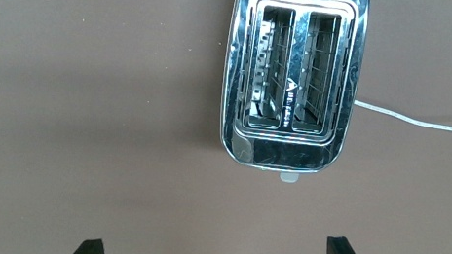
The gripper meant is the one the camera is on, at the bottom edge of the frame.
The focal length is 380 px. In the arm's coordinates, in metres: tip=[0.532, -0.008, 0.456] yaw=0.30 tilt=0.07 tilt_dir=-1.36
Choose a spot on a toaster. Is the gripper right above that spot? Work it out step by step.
Toaster: at (295, 88)
Going straight down, the gripper lands at: (230, 114)
Offset right in the image: about 0.075 m
Offset up in the image: about 0.030 m
Image right, in the arm's axes = (cos(yaw), sin(yaw)) = (cos(0.30), sin(0.30)) = (0.955, 0.296)
Image up, in the arm's axes = (-sin(yaw), cos(yaw)) = (-0.296, 0.955)
Move = offset right * image right + offset up * image up = 0.075 * (0.955, 0.296) + 0.030 * (-0.296, 0.955) = (0.063, 0.051) m
Goal = tip + move = (0.532, -0.008) + (0.063, 0.051) = (0.595, 0.043) m
Distance to move = sqrt(0.063^2 + 0.051^2) = 0.081 m
Lined up (within 0.02 m)? 0.081 >= 0.02, so no
